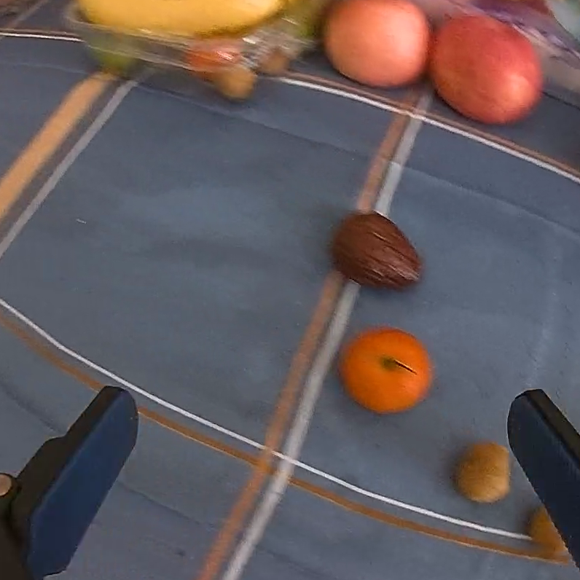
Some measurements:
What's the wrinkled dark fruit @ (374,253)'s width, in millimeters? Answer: Maybe 40 millimeters.
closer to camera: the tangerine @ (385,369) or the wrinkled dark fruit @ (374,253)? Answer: That's the tangerine.
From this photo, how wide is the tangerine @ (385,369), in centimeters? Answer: 3.7 centimeters wide.
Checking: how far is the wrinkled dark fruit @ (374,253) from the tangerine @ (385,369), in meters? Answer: Looks like 0.054 meters.
